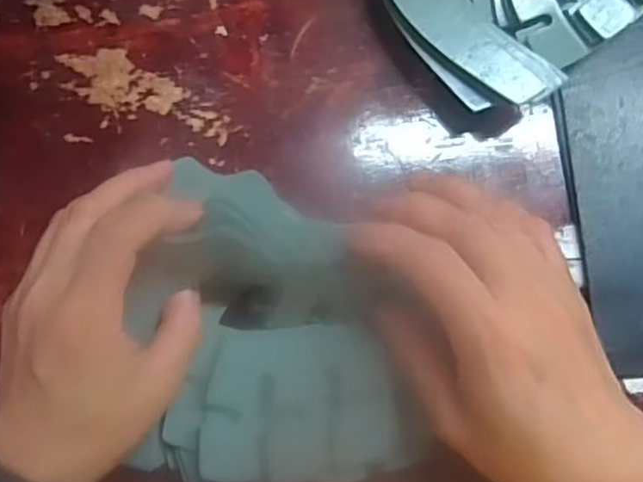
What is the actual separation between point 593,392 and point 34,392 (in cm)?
20.6

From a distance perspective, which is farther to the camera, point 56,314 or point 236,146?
point 236,146

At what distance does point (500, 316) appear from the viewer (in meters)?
0.246

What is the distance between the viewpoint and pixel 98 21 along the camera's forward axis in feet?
1.177

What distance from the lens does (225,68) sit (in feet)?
1.171

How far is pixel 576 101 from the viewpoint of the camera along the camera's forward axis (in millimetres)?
354

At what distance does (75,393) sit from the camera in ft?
0.807

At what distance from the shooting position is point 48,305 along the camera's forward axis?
0.809 ft

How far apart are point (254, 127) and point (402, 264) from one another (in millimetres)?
144

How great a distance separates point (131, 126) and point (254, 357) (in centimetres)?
14.5

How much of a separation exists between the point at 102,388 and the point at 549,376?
163 millimetres

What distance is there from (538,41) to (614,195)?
0.089m

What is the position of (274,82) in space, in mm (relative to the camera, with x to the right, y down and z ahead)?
(-26, -89, 357)

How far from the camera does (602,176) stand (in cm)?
35.0

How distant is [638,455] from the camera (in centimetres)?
25.2

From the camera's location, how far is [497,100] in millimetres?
332

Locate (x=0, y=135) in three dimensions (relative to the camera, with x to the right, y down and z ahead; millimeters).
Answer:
(-174, -58, 350)

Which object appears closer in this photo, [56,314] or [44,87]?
[56,314]

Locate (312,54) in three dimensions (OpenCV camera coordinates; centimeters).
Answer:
(-0.5, -10.4, 35.9)

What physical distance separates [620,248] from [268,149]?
18.8 centimetres
